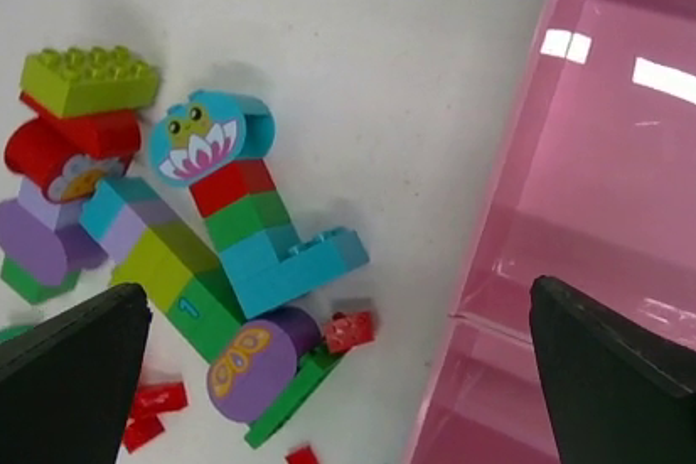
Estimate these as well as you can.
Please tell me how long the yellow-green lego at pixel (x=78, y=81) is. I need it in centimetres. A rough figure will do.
I'd guess 7 cm.

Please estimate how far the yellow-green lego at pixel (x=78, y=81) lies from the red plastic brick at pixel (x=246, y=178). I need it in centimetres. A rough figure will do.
Looks like 10 cm.

